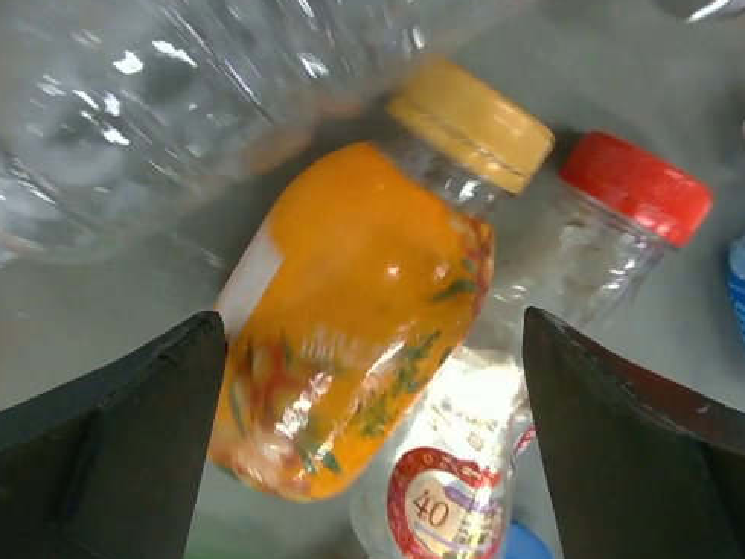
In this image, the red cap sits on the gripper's right.
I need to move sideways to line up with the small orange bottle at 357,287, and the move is 3 mm to the left.
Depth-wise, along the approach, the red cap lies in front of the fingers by 31 mm.
